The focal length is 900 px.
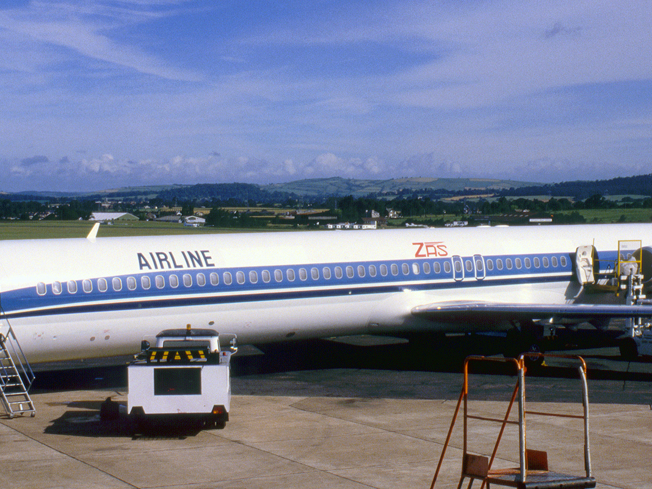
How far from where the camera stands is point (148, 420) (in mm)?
16655

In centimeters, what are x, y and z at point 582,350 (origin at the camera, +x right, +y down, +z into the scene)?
(799, 333, 2838)

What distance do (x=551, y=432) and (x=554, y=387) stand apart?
500cm

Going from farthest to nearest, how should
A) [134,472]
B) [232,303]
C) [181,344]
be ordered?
[232,303]
[181,344]
[134,472]

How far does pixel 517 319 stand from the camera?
2441 centimetres

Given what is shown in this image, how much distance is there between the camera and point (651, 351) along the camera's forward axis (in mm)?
26218

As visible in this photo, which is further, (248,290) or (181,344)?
(248,290)

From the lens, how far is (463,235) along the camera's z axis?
87.4 ft

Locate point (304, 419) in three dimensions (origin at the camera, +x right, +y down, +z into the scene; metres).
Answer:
(-0.44, 3.53, 18.13)

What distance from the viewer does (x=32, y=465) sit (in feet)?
47.6

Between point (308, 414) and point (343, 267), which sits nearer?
point (308, 414)

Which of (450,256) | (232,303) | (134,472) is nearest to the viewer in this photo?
(134,472)

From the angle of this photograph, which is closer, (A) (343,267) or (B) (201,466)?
(B) (201,466)

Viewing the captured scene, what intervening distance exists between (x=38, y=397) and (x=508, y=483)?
1518cm

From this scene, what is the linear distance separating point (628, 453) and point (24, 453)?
10.3 meters

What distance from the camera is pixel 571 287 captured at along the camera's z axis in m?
27.9

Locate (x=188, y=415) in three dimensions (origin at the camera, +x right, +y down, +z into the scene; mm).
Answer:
(-2539, 3154, 16455)

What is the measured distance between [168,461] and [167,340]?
4179mm

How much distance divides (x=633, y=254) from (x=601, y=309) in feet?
19.6

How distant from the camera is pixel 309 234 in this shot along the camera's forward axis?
24.9 meters

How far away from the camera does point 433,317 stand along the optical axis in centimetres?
2474

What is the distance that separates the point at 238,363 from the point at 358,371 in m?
3.79

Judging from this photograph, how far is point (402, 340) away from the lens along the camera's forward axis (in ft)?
99.8
